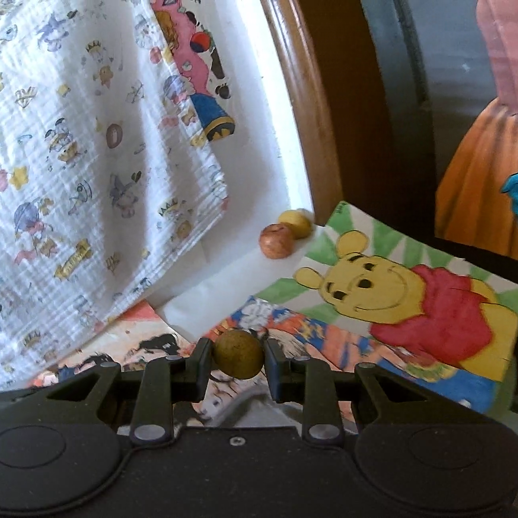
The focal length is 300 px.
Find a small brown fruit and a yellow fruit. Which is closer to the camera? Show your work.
Small brown fruit: at (238, 354), depth: about 13.1 cm
Yellow fruit: at (295, 221), depth: about 56.5 cm
Compare the depths: 13.1 < 56.5
Closer: small brown fruit
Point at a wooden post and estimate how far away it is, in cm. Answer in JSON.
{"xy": [309, 119], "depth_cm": 45.4}
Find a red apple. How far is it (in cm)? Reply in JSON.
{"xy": [276, 241], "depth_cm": 52.8}
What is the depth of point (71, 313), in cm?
40.7
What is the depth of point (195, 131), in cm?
43.1
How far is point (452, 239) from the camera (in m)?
0.57
